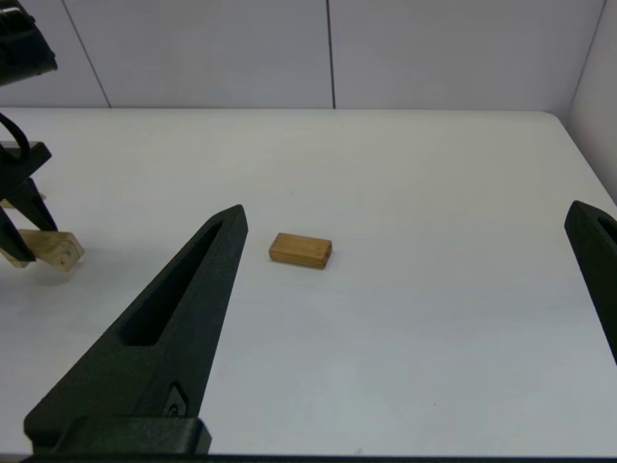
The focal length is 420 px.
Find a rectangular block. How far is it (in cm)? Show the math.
Location: (295, 249)
Edges: (271, 246), (329, 255)
Span in pixels = √((329 - 271)² + (255 - 246)²) = 59 px
True span ≈ 6.0 cm
Distance = focal length × true span / span in pixels = 420 × 6.0 / 59 = 42.7 cm
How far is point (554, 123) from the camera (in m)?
0.65
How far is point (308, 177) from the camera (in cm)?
54.1
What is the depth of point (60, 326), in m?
0.36
